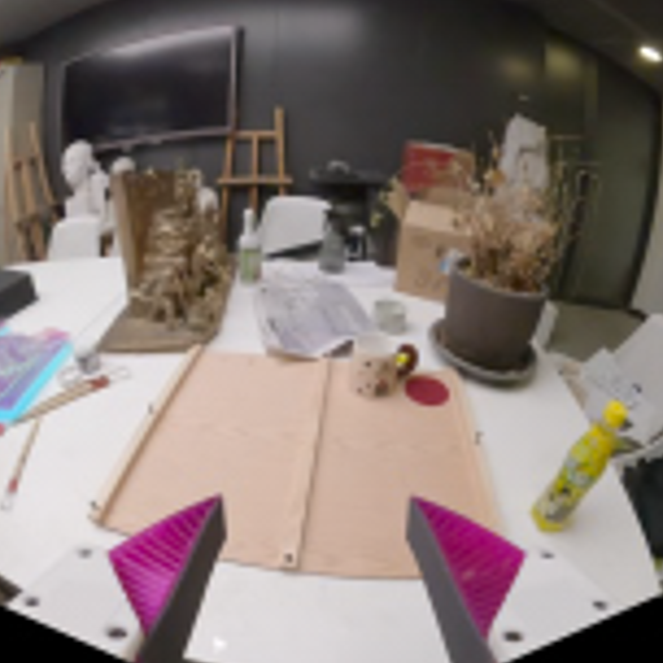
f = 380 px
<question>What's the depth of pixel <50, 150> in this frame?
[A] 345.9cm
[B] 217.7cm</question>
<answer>B</answer>
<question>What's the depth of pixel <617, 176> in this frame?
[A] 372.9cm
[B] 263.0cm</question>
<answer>B</answer>
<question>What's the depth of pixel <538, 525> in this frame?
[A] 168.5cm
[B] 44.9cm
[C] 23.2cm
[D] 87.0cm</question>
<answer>B</answer>
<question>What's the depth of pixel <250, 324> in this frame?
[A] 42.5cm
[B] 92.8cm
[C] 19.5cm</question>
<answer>B</answer>
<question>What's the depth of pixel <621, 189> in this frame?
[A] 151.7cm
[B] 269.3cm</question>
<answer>B</answer>
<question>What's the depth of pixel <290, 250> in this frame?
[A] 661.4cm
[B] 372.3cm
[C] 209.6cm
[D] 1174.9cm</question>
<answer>C</answer>
